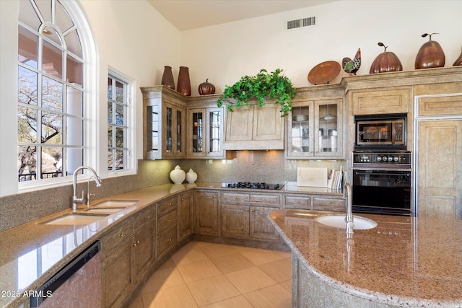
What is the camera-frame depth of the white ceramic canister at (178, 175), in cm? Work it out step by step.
Opposite edges: (171, 170), (183, 181)
True size across the line of sight ≈ 28.1 cm
Size in the image = √((183 − 171)² + (181 − 170)²) = 16 px
Focal length ≈ 240 px
Distance = focal length × true size / size in the image = 240 × 28.1 / 16 = 421.5 cm
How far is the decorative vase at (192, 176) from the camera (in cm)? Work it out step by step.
Opposite edges: (191, 168), (191, 183)
True size across the line of sight ≈ 26.8 cm
Size in the image = 183 − 168 = 15 px
Distance = focal length × true size / size in the image = 240 × 26.8 / 15 = 428.8 cm
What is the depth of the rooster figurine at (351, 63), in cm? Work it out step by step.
Opposite edges: (359, 48), (350, 75)
True size across the line of sight ≈ 39.5 cm
Size in the image = √((359 − 350)² + (75 − 48)²) = 28 px
Distance = focal length × true size / size in the image = 240 × 39.5 / 28 = 338.6 cm
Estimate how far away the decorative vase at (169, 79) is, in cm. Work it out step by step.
Opposite edges: (166, 65), (170, 88)
True size across the line of sight ≈ 37.0 cm
Size in the image = √((170 − 166)² + (88 − 65)²) = 23 px
Distance = focal length × true size / size in the image = 240 × 37.0 / 23 = 386.1 cm
